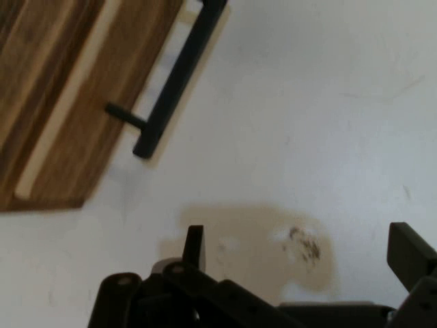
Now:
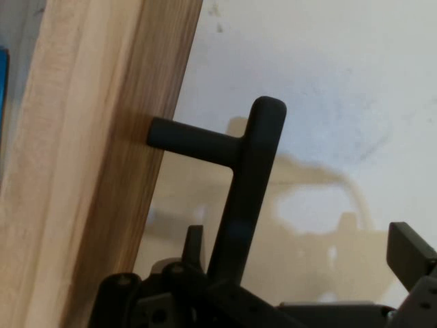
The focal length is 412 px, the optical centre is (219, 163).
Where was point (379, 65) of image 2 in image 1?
[427, 35]
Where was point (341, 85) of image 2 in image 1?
[401, 42]
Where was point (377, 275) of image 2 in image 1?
[401, 160]
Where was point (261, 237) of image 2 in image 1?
[332, 125]
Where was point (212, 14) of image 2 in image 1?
out of view
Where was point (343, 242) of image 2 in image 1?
[383, 137]
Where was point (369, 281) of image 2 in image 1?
[395, 163]
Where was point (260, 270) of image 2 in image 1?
[327, 145]
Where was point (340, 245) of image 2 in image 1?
[381, 138]
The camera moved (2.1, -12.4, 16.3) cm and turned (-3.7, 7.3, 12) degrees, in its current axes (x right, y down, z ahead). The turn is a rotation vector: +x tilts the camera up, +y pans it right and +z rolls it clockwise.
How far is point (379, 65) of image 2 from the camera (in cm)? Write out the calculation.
Match in image 1: (427, 35)
Lens distortion: small
Without the rotation = (427, 35) rotated by (3.7, -7.3, -12) degrees = (337, -22)
Disparity in y = -22 - 65 = -87 px
Pixels from centre = -22 - 163 = -185 px
Depth = (focal length * move down - pixels from centre * move ahead) / disparity = (412 * (-12.4) - (-185) * 16.3) / (-87) = (-5108.8 - (-3015.5)) / (-87) = -2093.3 / (-87) = 24.1 cm
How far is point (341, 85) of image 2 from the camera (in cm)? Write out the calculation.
Match in image 1: (401, 42)
Lens distortion: small
Without the rotation = (401, 42) rotated by (3.7, -7.3, -12) degrees = (314, -11)
Disparity in y = -11 - 85 = -96 px
Pixels from centre = -11 - 163 = -174 px
Depth = (focal length * move down - pixels from centre * move ahead) / disparity = (412 * (-12.4) - (-174) * 16.3) / (-96) = (-5108.8 - (-2836.2)) / (-96) = -2272.6 / (-96) = 23.7 cm
